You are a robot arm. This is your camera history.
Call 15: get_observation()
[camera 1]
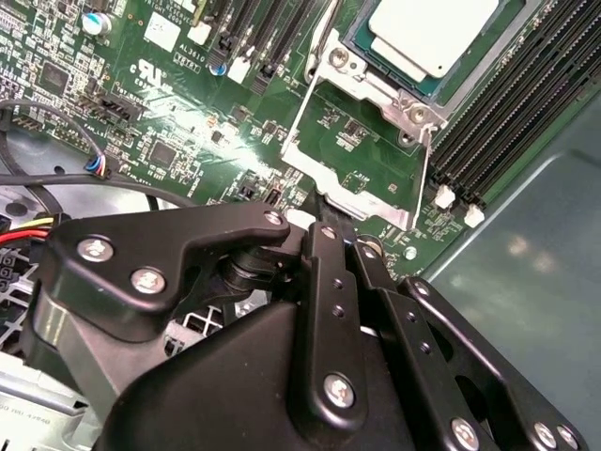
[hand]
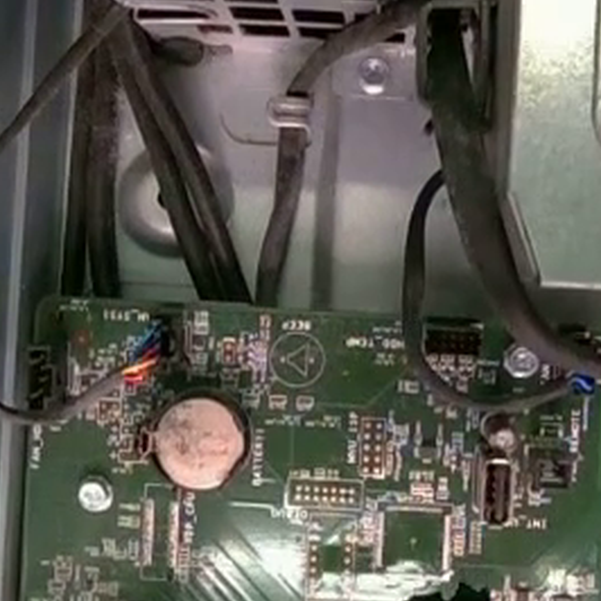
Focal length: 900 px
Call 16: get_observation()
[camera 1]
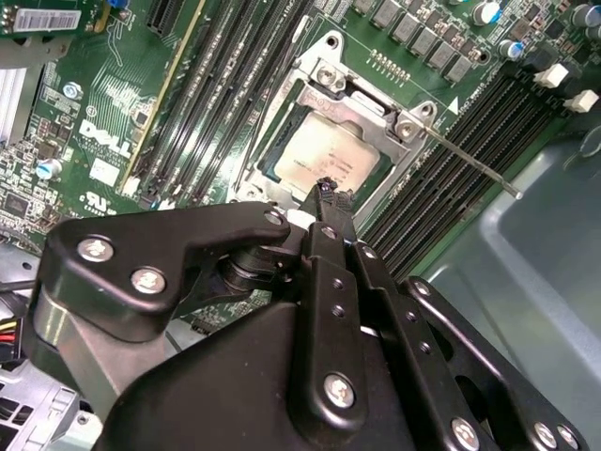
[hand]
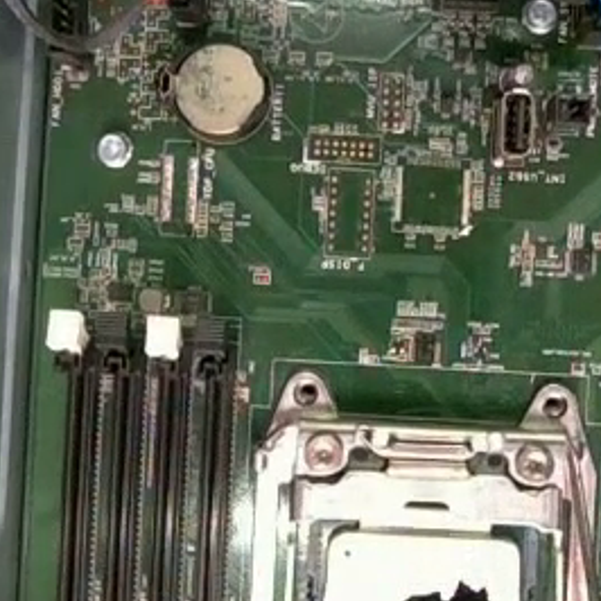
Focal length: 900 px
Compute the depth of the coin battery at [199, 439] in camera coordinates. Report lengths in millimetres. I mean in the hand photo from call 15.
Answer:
The depth is 195 millimetres.
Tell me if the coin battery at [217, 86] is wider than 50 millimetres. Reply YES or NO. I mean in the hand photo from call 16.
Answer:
NO
